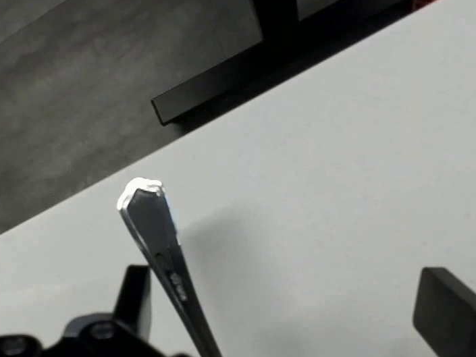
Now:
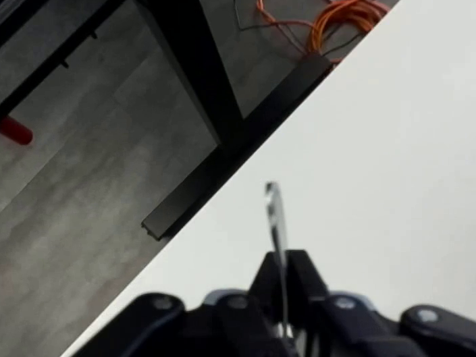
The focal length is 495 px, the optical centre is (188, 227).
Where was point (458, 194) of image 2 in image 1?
hidden
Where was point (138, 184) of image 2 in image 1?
[164, 54]
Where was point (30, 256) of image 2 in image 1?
[31, 93]
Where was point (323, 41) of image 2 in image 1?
out of view
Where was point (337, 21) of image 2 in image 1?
out of view
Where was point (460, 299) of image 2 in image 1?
out of view
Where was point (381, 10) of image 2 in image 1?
out of view
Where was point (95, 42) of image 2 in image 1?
out of view
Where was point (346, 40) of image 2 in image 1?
out of view
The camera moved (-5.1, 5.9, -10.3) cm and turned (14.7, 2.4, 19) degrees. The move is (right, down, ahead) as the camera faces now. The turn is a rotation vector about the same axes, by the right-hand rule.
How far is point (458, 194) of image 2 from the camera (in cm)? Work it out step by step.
Match in image 1: hidden, so can't triangulate
Estimated depth ≈ 29.3 cm
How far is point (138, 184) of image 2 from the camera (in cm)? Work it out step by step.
Match in image 1: (164, 54)
Lens distortion: small
With the camera's turn undone = (164, 54) rotated by (-14.7, -2.4, -19) degrees = (113, 204)
Disparity in x = 113 - 138 = -25 px
Pixels from centre = 113 - 188 = -75 px
Depth = (focal length * move right - pixels from centre * move ahead) / disparity = (495 * (-5.1) - (-75) * (-10.3)) / (-25) = (-2524.5 - 772.5) / (-25) = -3297 / (-25) = 131.9 cm
